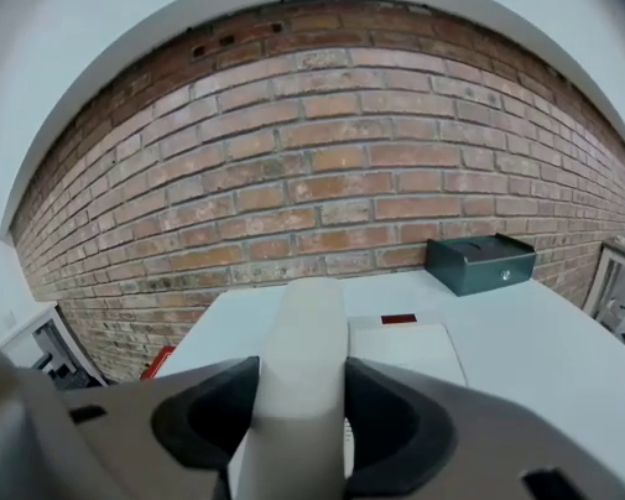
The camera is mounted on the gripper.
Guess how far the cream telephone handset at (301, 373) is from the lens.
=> Maybe 8.5 centimeters.
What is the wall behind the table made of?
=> The wall is made of bricks.
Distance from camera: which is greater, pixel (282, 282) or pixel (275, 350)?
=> Pixel (282, 282) is farther.
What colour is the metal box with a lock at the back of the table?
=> The box is dark green.
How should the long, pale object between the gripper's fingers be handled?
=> Grip it gently and avoid dropping it.
